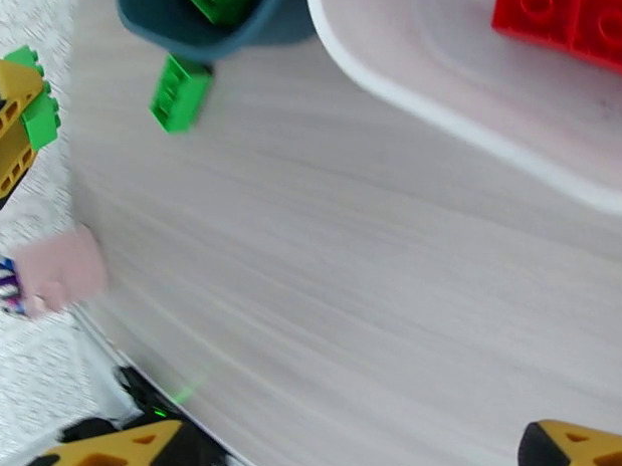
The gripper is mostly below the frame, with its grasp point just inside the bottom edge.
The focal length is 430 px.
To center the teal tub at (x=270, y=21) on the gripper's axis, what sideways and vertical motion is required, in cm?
left 4.1 / up 9.4
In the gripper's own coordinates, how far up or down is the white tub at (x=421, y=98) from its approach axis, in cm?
up 6.7
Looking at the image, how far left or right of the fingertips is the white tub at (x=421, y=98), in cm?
right 1.4
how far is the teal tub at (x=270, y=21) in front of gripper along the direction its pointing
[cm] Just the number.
12.0
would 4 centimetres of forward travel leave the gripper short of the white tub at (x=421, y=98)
yep
